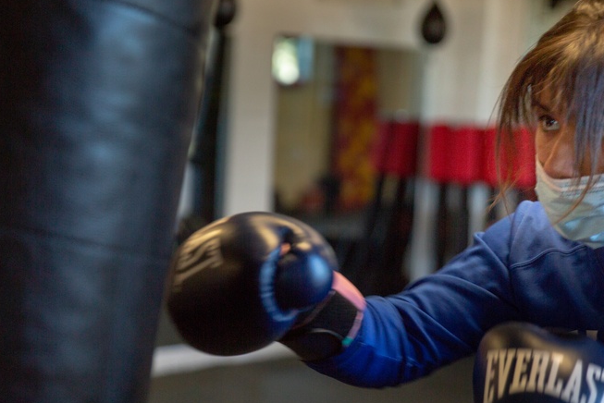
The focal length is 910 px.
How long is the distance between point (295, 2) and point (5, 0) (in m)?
3.64

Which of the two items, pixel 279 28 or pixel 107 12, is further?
pixel 279 28

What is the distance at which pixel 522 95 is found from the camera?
112 centimetres

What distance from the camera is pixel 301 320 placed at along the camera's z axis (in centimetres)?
115

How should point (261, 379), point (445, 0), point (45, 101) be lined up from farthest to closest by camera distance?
point (445, 0)
point (261, 379)
point (45, 101)

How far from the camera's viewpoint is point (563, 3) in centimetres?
477

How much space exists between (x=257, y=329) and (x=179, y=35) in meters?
0.37

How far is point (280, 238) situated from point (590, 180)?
369 mm

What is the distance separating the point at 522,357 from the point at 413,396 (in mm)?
3176

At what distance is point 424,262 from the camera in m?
5.12

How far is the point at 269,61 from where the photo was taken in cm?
449

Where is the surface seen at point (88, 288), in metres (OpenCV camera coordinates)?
(-0.25, 0.10, 1.06)

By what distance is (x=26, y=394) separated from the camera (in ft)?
3.37

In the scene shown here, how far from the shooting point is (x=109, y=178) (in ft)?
3.50

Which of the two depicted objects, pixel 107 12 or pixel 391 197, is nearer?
pixel 107 12

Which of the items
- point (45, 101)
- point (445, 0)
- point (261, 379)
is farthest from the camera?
point (445, 0)

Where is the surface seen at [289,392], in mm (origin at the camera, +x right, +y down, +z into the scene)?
(-54, 850, 4017)

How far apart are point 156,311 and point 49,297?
0.59 feet

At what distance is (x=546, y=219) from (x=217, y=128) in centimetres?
320

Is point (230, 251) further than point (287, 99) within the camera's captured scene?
No

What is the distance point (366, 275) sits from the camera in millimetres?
4899

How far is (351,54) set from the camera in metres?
4.77

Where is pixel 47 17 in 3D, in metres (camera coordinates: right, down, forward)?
(-0.28, -0.20, 1.00)
